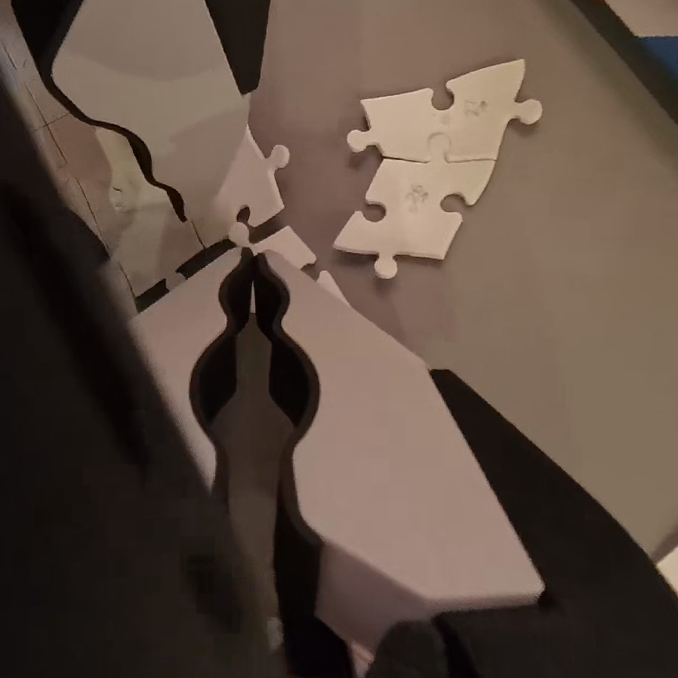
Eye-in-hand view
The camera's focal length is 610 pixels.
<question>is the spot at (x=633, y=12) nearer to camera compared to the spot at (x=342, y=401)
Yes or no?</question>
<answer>No.</answer>
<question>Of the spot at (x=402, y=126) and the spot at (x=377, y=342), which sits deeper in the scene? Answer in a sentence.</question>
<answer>Between the spot at (x=377, y=342) and the spot at (x=402, y=126), the one that lies farther from the camera is the spot at (x=402, y=126).</answer>
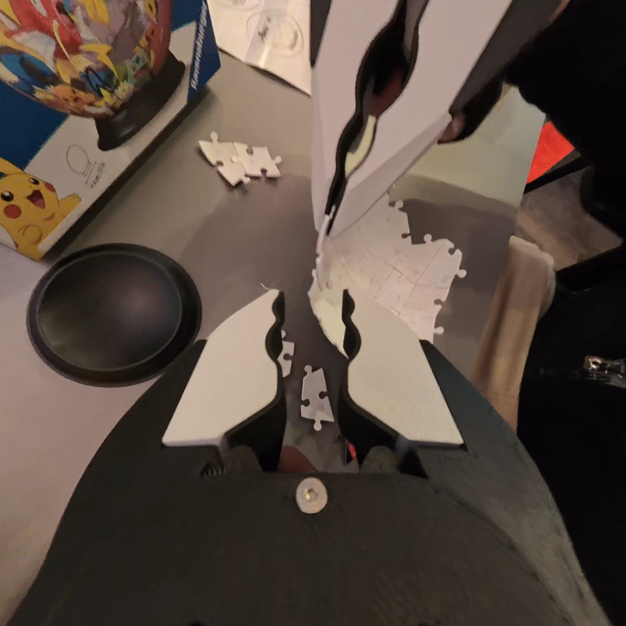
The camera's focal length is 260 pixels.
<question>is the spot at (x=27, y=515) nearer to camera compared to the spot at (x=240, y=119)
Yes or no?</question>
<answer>Yes.</answer>
